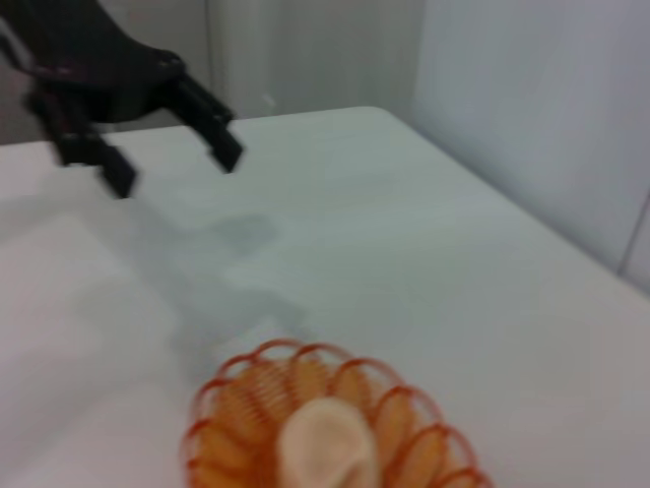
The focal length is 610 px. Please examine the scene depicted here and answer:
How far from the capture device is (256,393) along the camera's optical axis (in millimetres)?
365

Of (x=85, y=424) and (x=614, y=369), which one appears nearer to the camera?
(x=85, y=424)

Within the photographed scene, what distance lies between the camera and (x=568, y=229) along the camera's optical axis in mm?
626

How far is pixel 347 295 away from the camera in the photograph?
511 mm

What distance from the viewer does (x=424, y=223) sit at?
61.3 cm

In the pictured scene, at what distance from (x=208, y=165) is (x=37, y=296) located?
25.1cm

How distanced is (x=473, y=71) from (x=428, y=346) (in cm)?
37.5

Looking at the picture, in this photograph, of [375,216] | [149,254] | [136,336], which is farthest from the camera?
[375,216]

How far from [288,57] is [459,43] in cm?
66.3

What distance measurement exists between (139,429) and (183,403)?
0.032m

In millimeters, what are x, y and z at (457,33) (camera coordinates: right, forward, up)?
(146, 721, 248)

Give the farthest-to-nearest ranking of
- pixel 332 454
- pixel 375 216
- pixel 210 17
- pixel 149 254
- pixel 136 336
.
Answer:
pixel 210 17, pixel 375 216, pixel 149 254, pixel 136 336, pixel 332 454

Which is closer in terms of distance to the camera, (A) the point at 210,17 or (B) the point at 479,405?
(B) the point at 479,405

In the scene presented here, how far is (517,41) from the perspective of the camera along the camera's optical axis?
2.091 feet

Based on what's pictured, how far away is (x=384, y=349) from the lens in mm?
461

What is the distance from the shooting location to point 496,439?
401mm

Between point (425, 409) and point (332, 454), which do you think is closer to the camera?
point (332, 454)

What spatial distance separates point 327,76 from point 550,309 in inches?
30.25

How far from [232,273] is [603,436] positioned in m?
0.305

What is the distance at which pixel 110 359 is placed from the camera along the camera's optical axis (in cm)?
43.5

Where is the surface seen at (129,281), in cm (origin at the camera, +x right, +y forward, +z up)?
(-16.6, 50.7, -2.9)

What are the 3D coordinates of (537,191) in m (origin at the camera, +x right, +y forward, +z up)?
(0.218, 0.654, 0.058)

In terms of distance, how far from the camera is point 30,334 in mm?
449
